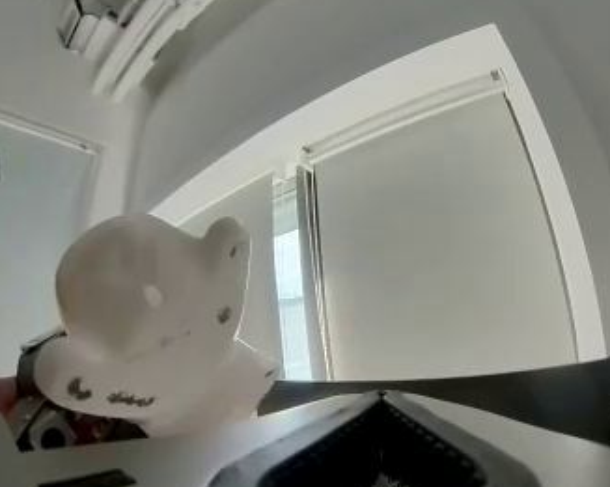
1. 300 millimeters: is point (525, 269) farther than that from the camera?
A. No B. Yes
B. Yes
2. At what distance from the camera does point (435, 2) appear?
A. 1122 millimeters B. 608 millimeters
B. 608 millimeters
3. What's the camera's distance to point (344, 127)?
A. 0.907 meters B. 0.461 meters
A. 0.907 meters
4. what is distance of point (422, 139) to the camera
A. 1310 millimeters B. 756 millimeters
B. 756 millimeters
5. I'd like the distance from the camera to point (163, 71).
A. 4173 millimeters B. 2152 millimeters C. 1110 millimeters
B. 2152 millimeters
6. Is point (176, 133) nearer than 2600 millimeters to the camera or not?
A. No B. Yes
B. Yes
